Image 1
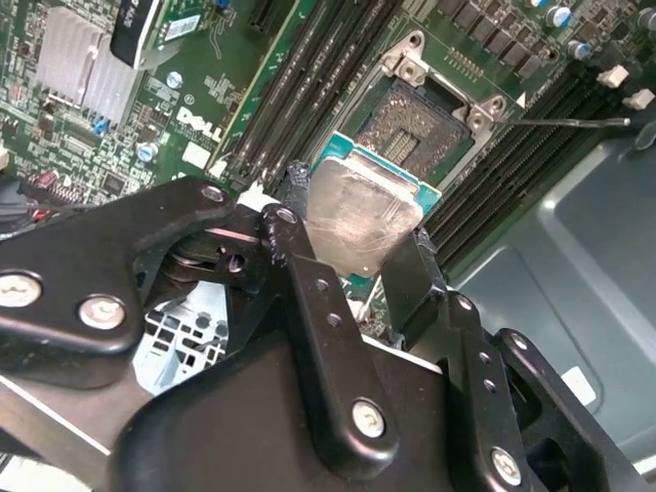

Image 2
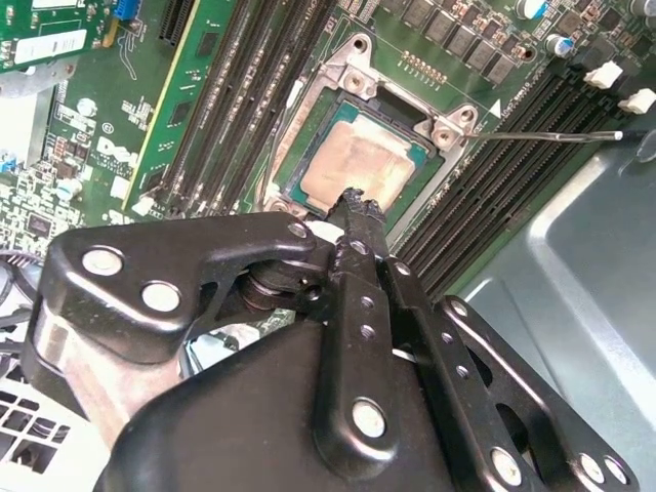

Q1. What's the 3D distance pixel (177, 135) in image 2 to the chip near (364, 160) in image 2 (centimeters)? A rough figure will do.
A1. 8

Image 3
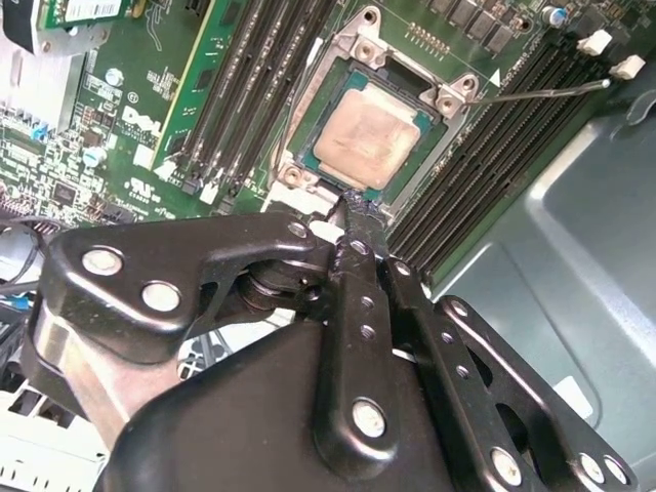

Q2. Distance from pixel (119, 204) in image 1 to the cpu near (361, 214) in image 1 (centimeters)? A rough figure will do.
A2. 8

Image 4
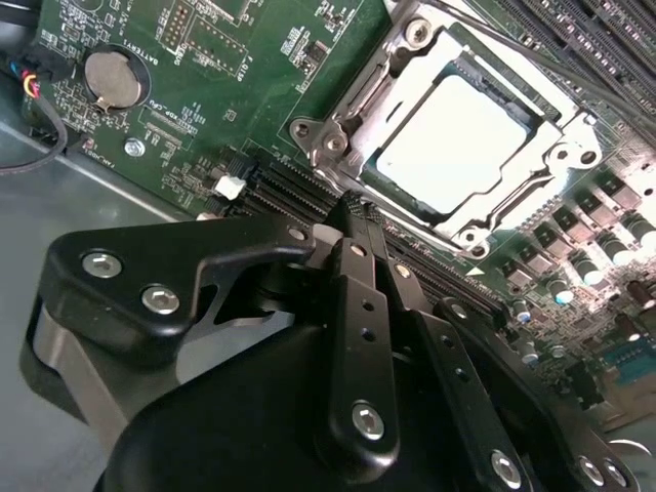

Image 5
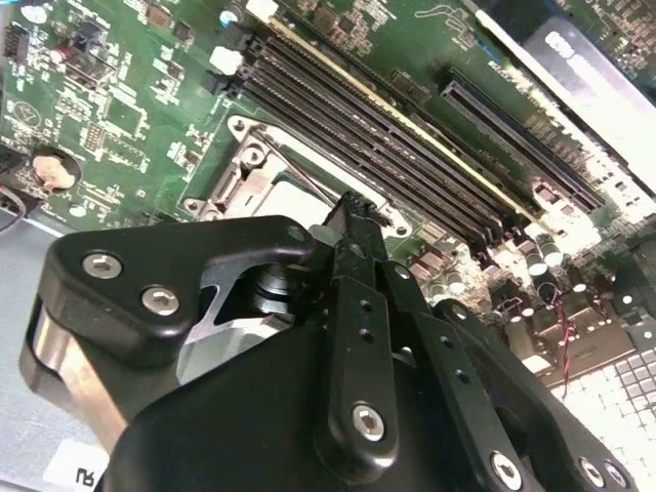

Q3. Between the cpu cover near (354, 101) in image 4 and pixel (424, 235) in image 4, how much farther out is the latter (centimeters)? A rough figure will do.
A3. 3

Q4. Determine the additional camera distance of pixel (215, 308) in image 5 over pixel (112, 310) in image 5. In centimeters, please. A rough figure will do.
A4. 3

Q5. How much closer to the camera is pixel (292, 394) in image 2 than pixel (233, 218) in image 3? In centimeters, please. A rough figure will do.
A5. 4

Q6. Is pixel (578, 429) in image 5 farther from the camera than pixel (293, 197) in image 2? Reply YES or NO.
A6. NO

